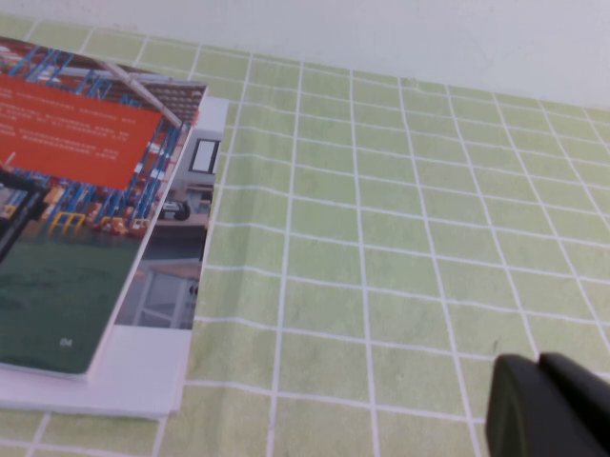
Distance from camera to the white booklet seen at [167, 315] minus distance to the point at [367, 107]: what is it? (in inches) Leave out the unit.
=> -9.4
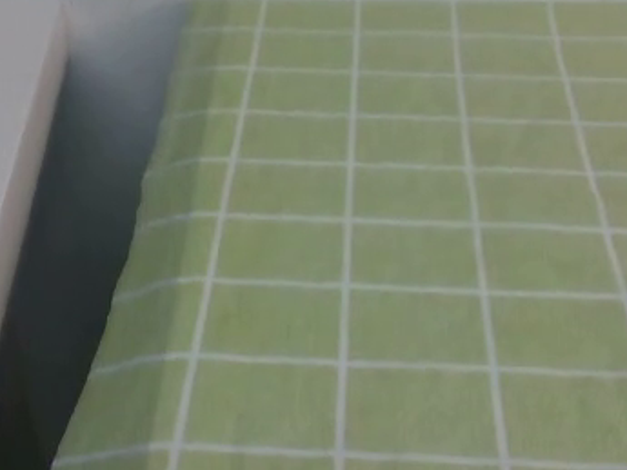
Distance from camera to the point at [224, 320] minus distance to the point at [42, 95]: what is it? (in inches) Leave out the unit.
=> -6.0
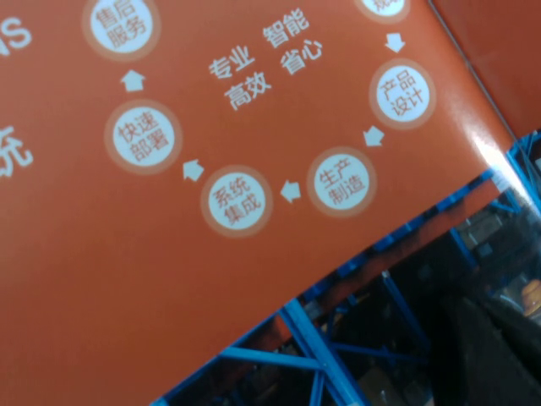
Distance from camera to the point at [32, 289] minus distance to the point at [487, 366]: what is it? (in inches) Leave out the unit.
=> 1.1
